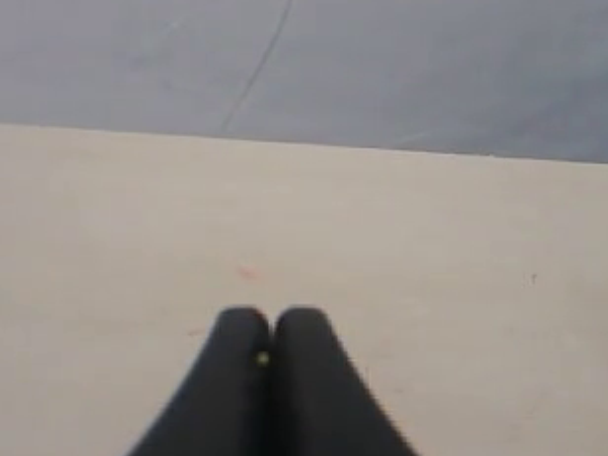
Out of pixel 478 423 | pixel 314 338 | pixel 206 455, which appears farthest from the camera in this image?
pixel 478 423

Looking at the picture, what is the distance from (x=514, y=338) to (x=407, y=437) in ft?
0.319

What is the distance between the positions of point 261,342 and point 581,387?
15.78 inches

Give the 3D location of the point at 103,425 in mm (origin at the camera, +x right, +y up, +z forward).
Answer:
(-87, -85, 431)

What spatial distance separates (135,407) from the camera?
0.442 metres

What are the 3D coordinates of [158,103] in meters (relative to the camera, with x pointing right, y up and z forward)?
(-0.122, 0.104, 0.808)

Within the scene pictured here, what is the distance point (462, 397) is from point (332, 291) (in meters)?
0.098

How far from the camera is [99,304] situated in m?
0.506

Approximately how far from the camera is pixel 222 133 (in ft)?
2.702

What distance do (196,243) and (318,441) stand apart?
0.480 meters

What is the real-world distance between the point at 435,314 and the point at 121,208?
202mm

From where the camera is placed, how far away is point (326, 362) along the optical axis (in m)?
0.103

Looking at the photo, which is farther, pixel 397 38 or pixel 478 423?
pixel 397 38

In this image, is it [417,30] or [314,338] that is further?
[417,30]

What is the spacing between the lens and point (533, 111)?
833 millimetres

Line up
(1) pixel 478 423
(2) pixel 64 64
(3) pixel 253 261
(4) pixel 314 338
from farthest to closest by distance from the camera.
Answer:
1. (2) pixel 64 64
2. (3) pixel 253 261
3. (1) pixel 478 423
4. (4) pixel 314 338

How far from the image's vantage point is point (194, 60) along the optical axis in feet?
2.610

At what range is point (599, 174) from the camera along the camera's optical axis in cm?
67.9

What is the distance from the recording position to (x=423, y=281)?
54.8cm

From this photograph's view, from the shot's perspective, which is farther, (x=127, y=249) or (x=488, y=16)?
(x=488, y=16)

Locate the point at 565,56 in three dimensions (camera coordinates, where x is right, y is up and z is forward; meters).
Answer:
(0.218, 0.144, 0.812)

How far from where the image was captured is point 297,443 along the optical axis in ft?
0.294

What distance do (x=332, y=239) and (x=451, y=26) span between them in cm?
29.9
